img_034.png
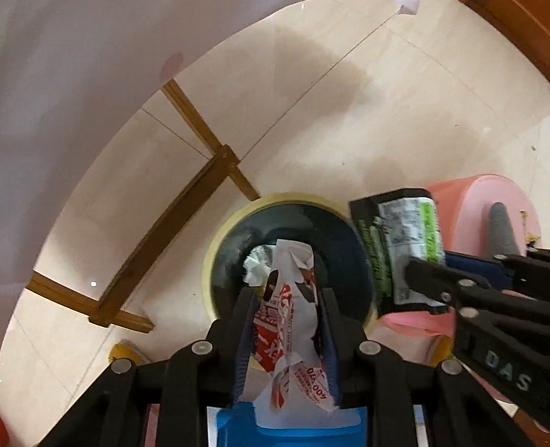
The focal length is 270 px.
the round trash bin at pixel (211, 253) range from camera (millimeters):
361
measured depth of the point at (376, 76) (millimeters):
736
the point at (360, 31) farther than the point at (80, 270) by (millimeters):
157
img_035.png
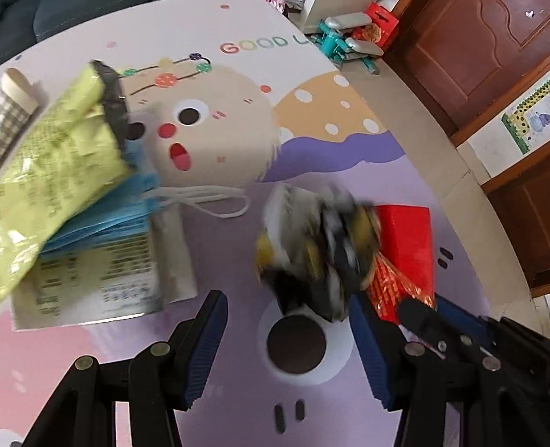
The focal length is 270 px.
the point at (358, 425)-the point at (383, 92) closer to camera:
point at (358, 425)
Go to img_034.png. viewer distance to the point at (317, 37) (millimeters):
764
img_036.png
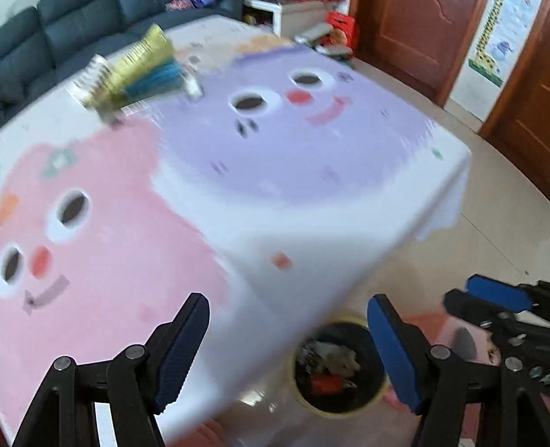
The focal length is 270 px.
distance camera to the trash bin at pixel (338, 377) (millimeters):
650
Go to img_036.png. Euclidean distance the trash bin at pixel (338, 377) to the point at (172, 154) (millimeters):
679
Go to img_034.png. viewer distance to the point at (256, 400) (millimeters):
522
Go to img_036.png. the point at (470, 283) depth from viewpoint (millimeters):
170
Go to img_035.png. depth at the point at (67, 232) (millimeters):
116
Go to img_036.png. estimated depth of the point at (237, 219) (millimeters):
243
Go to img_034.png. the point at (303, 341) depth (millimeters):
103
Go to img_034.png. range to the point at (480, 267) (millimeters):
125
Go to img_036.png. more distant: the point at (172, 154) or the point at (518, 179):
point at (518, 179)
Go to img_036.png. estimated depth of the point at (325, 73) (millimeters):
380
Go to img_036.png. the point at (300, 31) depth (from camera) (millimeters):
1589
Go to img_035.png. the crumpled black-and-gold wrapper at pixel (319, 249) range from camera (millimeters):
143
